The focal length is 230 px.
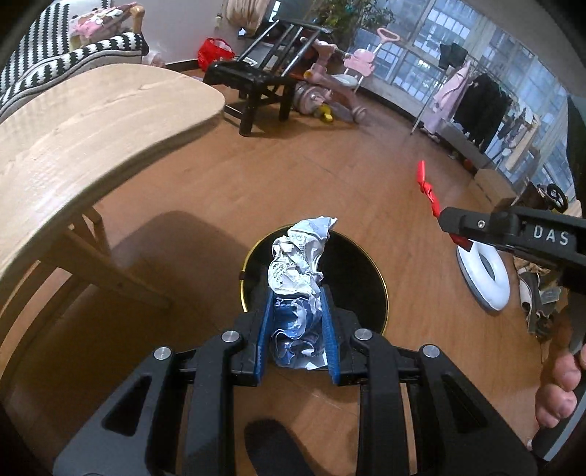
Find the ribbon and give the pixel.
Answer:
(429,194)

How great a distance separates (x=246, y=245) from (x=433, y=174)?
5.340 feet

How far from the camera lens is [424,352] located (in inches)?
2.42

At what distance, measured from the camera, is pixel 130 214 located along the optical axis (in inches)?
22.15

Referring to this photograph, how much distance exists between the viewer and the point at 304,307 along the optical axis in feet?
0.367

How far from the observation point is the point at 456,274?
0.863m

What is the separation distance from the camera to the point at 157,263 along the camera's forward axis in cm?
51.4

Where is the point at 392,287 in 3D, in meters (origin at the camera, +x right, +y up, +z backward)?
(0.335, -0.168, -0.699)

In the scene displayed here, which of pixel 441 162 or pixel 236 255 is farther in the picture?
pixel 441 162

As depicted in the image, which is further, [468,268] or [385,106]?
[385,106]

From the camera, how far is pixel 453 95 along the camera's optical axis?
1.437 metres

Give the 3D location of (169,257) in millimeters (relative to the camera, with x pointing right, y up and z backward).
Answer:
(-331, -52, -535)

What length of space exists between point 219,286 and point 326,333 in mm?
497

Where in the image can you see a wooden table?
[92, 121]

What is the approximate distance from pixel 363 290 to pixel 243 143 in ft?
2.681

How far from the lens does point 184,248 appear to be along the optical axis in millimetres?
564

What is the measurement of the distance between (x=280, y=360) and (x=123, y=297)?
0.536 m

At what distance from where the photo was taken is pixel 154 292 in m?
0.375
